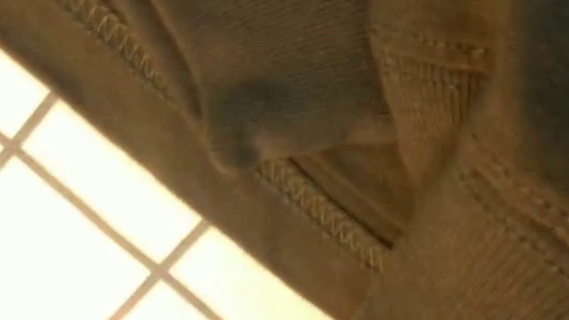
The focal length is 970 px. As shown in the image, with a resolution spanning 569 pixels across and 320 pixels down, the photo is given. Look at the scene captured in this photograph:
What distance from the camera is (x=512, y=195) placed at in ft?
0.44

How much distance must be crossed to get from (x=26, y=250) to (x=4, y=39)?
45 millimetres

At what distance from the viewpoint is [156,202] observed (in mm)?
198

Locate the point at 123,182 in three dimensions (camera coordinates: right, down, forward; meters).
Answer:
(-0.033, 0.005, 0.197)

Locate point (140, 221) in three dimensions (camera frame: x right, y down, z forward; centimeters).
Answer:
(-3.0, 1.3, 20.0)

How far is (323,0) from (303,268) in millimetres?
55

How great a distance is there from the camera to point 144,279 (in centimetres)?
20.4

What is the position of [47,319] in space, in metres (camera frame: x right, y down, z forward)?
(-0.051, 0.035, 0.211)

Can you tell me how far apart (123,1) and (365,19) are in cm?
4.4

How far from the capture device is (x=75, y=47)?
0.19 meters

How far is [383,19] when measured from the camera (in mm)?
165

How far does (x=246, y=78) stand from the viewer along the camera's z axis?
0.581 feet

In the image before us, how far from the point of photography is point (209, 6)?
17.4 cm

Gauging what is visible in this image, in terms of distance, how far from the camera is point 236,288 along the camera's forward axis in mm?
201

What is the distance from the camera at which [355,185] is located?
187 mm
